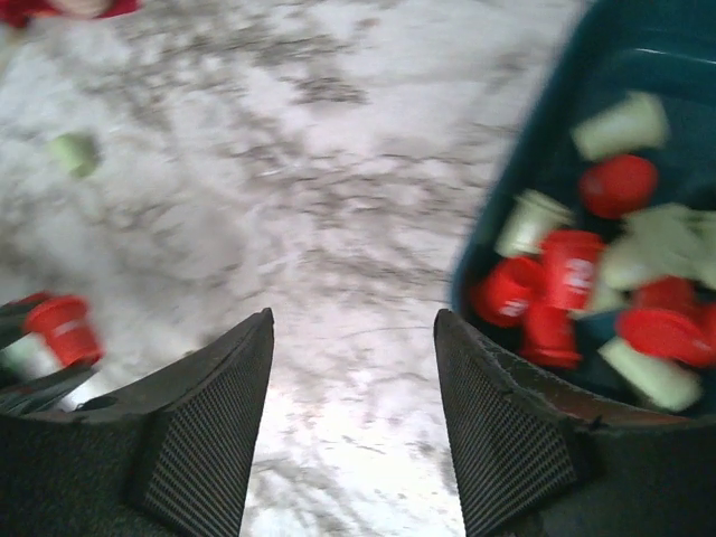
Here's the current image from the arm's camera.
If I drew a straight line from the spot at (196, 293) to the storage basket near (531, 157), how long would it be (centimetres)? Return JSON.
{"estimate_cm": 30.2}
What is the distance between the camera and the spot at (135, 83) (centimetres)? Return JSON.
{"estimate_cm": 45.1}
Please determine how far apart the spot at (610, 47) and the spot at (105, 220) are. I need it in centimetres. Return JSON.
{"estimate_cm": 46.7}
